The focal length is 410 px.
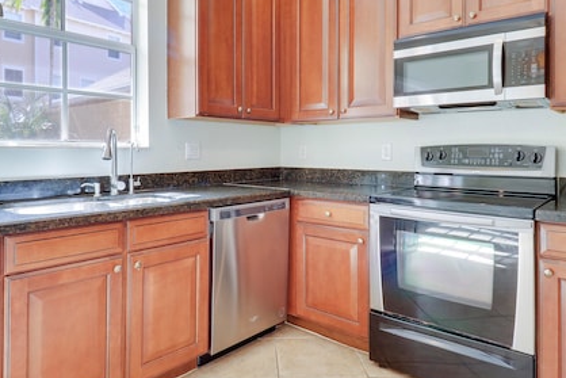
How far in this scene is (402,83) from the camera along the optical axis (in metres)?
2.40

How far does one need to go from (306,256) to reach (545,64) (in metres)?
1.65

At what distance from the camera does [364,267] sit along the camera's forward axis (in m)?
2.41

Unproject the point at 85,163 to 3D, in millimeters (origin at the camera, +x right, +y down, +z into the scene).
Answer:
(-1096, -148, 2265)

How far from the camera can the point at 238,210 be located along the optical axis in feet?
7.63

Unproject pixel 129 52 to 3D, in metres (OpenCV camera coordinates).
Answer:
(-0.95, -0.85, 2.48)

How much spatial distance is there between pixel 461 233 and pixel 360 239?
1.87ft

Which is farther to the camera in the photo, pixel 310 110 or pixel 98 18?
pixel 310 110

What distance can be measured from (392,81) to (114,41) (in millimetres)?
1702

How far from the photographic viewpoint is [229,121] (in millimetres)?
2814

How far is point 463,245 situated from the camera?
78.6 inches

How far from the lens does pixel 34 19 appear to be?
2.09 metres

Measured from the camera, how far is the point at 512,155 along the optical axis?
233 centimetres

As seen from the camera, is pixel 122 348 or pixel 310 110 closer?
pixel 122 348

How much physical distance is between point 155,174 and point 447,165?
71.5 inches

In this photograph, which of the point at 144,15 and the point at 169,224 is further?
the point at 144,15

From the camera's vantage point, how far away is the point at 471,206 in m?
1.97

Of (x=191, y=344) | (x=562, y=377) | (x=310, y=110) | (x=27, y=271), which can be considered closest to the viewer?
(x=27, y=271)

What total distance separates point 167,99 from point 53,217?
1.24m

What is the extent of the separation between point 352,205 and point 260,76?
111 cm

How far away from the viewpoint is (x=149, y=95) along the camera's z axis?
2522 mm

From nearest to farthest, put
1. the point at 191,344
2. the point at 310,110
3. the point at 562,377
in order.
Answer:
the point at 562,377
the point at 191,344
the point at 310,110

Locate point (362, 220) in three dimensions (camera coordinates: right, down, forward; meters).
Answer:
(0.45, 0.17, 2.39)
